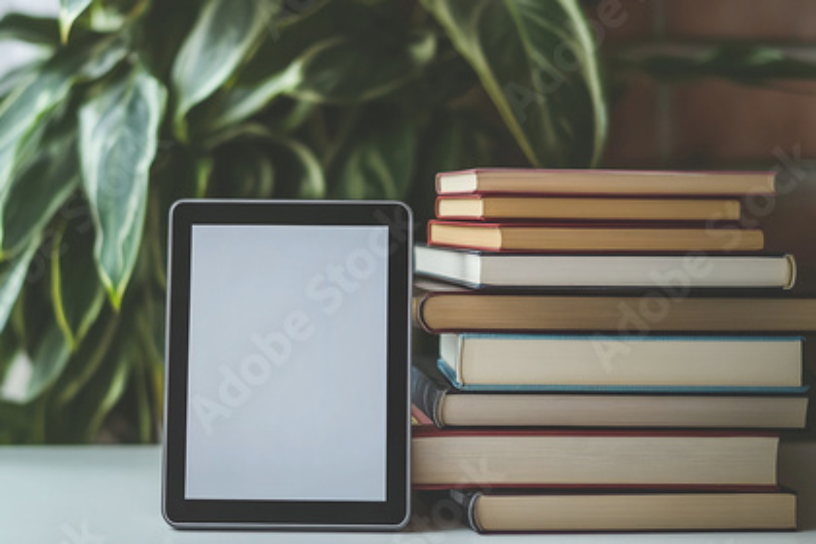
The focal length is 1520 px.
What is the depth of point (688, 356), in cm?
92.7
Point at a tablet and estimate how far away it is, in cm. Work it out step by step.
Pixel: (286, 364)
Opposite edges: (286, 527), (294, 201)
Size in the image = sqrt((294 - 286)^2 + (527 - 201)^2) = 326 px
Physical size ≈ 19.8 cm
Depth = focal length * physical size / size in the image = 1520 * 19.8 / 326 = 92.3 cm
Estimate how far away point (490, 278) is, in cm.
91.2
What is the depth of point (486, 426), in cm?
92.2
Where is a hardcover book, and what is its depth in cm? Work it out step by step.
Pixel: (601, 269)
Opposite edges: (414, 265), (795, 272)
Size in the image = sqrt((795 - 414)^2 + (272 - 265)^2) = 381 px
Physical size ≈ 23.0 cm
Depth = focal length * physical size / size in the image = 1520 * 23.0 / 381 = 91.8 cm
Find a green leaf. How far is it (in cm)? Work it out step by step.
Pixel: (119, 170)
Opposite edges: (115, 307), (135, 67)
Size in the image = sqrt((135 - 115)^2 + (307 - 67)^2) = 241 px
Physical size ≈ 18.1 cm
Depth = focal length * physical size / size in the image = 1520 * 18.1 / 241 = 114.2 cm
